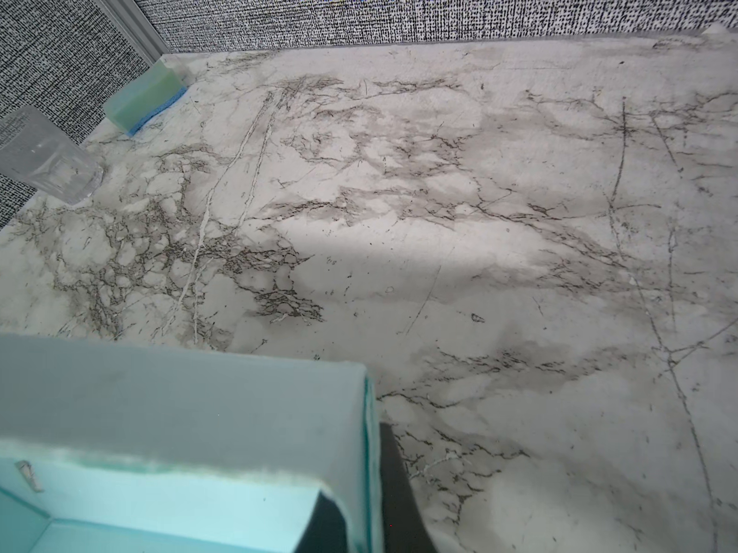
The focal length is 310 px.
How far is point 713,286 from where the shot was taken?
0.580 ft

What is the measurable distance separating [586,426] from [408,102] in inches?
11.60

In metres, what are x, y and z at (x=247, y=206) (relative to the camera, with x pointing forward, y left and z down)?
(0.317, 0.125, -0.069)

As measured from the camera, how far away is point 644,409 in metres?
0.16

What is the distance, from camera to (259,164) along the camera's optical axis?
13.44 inches

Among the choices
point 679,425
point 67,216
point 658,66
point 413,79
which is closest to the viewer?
point 679,425

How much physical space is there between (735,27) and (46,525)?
54.4 cm

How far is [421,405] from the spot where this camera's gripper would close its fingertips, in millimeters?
108

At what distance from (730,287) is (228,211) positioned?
0.39 meters

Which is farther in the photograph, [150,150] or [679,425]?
[150,150]

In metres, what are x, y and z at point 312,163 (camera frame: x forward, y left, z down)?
(0.318, 0.059, -0.111)

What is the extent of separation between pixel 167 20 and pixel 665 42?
2.372ft

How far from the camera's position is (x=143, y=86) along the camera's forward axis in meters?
0.44

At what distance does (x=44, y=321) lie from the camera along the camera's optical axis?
0.33 metres

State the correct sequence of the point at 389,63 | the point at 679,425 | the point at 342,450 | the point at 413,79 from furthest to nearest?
the point at 389,63 → the point at 413,79 → the point at 679,425 → the point at 342,450

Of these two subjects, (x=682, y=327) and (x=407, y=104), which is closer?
(x=682, y=327)

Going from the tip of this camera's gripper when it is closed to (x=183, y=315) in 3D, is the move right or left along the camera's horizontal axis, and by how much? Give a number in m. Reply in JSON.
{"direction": "left", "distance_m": 0.166}

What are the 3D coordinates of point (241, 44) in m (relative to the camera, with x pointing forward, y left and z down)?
(0.511, 0.216, -0.369)

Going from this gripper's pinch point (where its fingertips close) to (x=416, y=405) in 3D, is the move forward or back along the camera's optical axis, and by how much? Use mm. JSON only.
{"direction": "forward", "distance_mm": 99}

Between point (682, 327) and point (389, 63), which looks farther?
point (389, 63)

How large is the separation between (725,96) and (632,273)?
15.7 cm

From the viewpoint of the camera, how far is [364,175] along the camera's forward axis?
0.950ft

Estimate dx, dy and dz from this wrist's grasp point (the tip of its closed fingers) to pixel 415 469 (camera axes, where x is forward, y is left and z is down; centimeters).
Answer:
(8.6, -2.8, 5.7)

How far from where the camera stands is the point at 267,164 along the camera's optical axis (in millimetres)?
337

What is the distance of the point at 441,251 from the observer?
234 mm

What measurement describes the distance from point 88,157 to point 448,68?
0.48 meters

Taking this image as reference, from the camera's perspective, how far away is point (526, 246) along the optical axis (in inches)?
8.56
